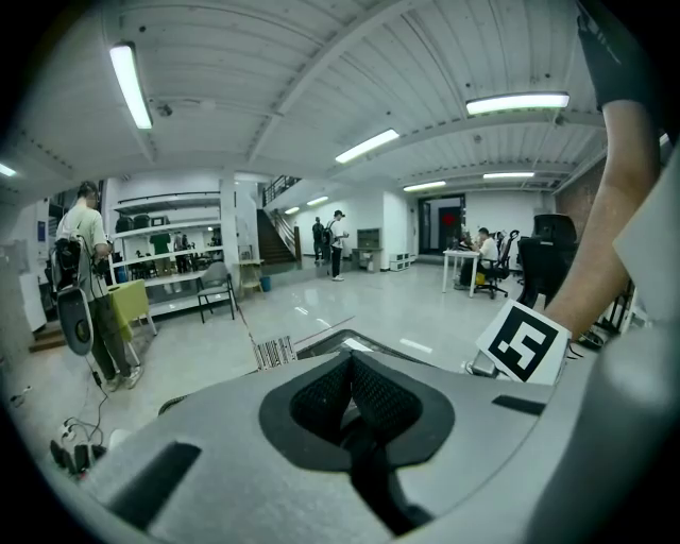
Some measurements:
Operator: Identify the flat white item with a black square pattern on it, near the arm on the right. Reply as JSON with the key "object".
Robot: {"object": "fiducial marker"}
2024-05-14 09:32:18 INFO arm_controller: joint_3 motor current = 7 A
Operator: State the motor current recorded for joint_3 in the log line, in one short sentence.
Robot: The motor current recorded for joint_3 is 7 A.
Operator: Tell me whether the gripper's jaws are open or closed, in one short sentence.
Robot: The gripper's jaws look closed or nearly so, with their tips meeting.
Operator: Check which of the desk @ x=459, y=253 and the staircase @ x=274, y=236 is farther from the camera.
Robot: The staircase
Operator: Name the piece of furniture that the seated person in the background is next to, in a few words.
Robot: A white table
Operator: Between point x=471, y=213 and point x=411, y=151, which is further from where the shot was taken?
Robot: Point x=471, y=213
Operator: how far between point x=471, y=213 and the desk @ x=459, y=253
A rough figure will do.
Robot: Around 3.7m
